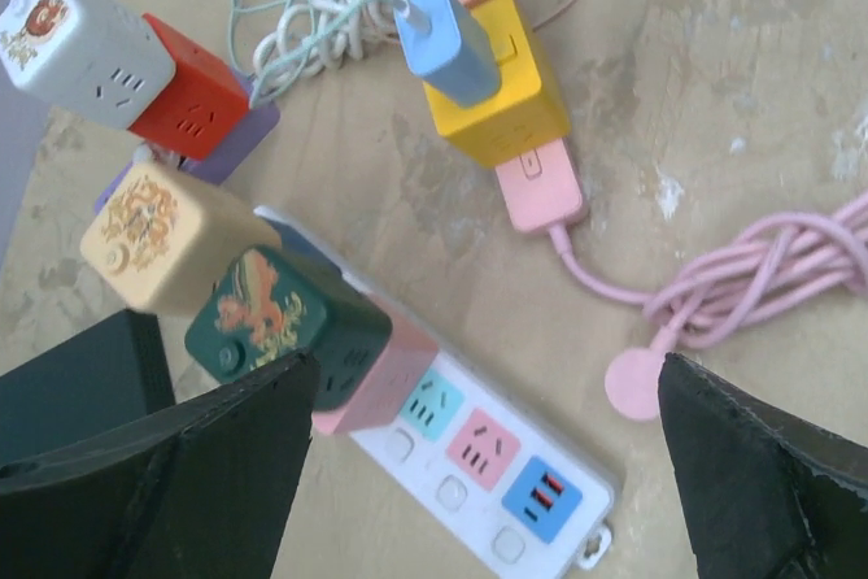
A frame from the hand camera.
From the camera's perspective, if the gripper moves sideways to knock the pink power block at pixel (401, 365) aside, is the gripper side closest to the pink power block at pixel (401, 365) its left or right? left
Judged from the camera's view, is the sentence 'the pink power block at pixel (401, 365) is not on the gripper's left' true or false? false
